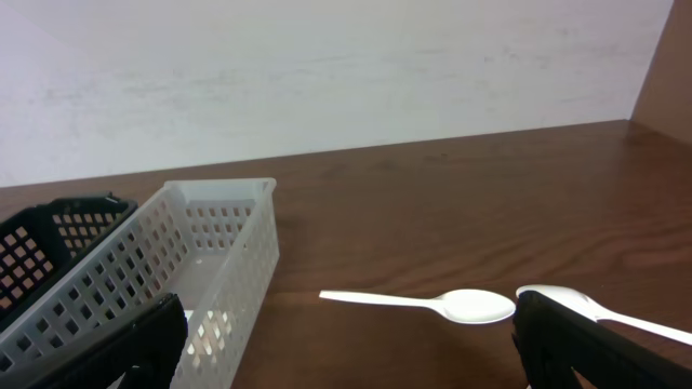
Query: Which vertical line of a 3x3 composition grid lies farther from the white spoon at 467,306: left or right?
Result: left
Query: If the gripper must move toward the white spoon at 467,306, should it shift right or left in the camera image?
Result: right
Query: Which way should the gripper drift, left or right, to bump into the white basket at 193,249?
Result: left
